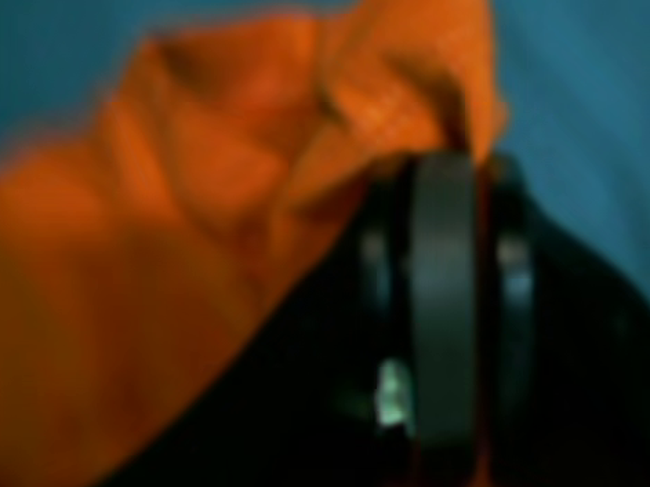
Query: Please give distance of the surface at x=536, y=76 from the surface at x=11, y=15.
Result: 16.8 cm
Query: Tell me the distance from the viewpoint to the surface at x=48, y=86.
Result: 23.1 cm
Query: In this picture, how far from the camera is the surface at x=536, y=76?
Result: 14.2 cm
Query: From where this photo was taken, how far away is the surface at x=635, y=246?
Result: 13.0 cm
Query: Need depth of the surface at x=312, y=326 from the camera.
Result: 8.2 cm
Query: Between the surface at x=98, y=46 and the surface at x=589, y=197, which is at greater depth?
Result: The surface at x=98, y=46
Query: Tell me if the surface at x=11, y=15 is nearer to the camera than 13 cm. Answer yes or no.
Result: No
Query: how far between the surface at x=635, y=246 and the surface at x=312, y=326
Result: 7.5 cm
